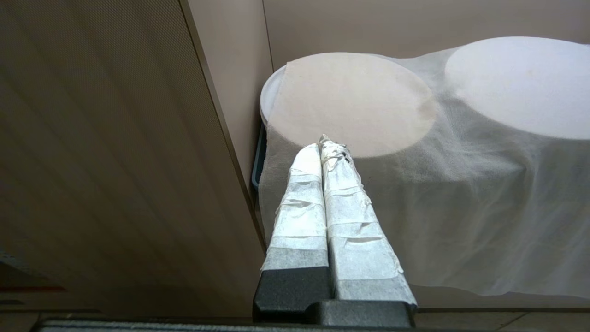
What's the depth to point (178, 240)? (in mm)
That's 427 mm.
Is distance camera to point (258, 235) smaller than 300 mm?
no
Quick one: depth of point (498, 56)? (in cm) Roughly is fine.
The depth is 44 cm.
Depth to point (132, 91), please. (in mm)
I'd estimate 248 mm.
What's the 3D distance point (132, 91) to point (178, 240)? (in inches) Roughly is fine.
I'd say 10 in.
